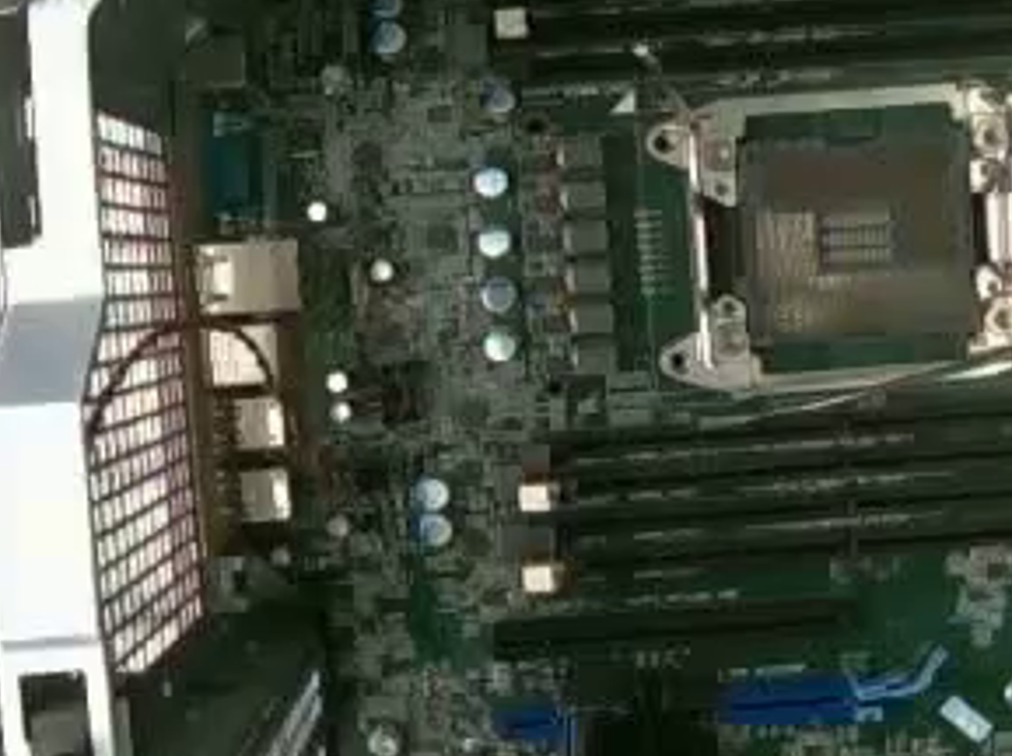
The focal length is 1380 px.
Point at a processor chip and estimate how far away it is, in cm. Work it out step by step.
Location: (852, 197)
Edges: (851, 108), (861, 343)
Apparent span = √((861 - 851)² + (343 - 108)²) = 235 px
Physical span ≈ 6.0 cm
Depth = focal length × physical span / apparent span = 1380 × 6.0 / 235 = 35.2 cm
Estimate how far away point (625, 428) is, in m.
0.351
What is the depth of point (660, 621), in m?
0.352
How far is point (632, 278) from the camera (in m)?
0.352
